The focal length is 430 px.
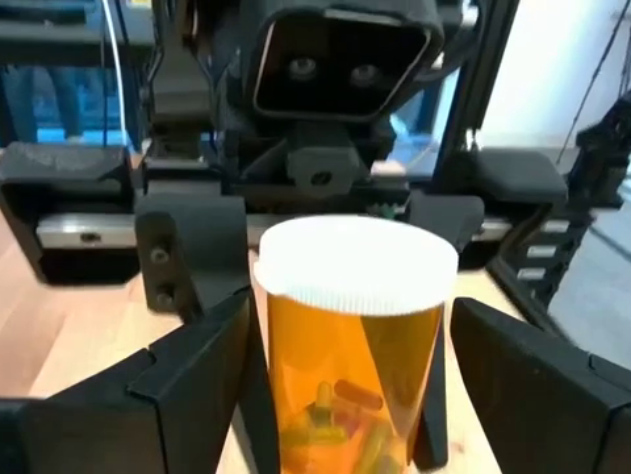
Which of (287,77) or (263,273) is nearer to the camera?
(263,273)

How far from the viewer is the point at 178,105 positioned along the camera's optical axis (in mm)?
460

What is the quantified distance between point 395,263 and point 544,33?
12.057ft

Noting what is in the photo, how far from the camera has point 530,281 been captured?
686 millimetres

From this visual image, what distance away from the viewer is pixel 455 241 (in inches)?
5.31

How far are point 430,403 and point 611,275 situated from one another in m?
2.494

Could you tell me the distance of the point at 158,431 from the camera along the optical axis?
59 millimetres

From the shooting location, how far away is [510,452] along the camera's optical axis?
3.16 inches

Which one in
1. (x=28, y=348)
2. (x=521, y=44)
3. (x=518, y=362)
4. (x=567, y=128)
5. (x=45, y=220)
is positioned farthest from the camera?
(x=567, y=128)

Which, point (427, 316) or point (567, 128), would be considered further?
point (567, 128)

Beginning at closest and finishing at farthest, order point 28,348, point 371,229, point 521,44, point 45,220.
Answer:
point 371,229
point 45,220
point 28,348
point 521,44

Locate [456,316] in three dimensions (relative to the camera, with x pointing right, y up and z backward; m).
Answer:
(0.034, -0.019, -0.103)

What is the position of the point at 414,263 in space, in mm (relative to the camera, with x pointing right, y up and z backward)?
(21, -6, -91)

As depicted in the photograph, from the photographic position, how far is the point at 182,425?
6.7 centimetres

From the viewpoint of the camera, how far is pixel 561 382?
0.066m

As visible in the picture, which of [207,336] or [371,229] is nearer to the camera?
[207,336]

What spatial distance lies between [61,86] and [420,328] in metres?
3.075

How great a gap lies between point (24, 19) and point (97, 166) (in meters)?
0.931

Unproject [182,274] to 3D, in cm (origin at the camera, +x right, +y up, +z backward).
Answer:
(-3.9, -1.1, -12.2)

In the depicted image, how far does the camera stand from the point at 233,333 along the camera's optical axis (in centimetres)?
9.2

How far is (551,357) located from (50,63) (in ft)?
3.146

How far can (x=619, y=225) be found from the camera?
263.1 centimetres

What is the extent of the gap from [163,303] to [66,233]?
0.037 m
